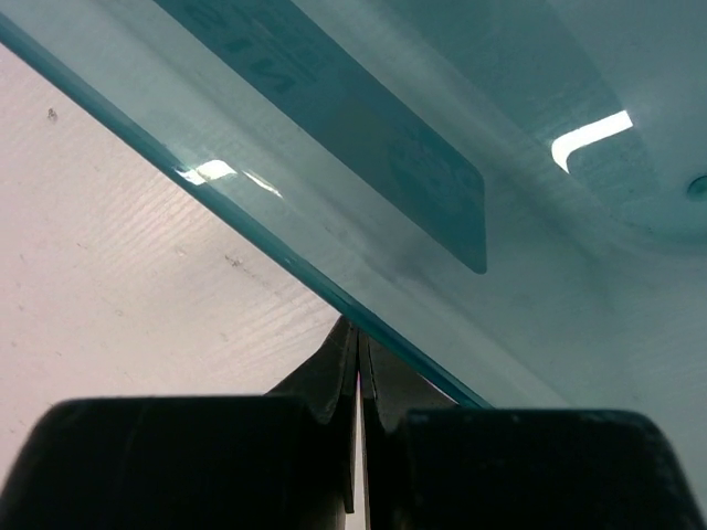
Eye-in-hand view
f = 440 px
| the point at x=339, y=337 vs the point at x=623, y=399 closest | the point at x=339, y=337 |
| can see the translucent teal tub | YES |
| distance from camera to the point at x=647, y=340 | 16 cm |
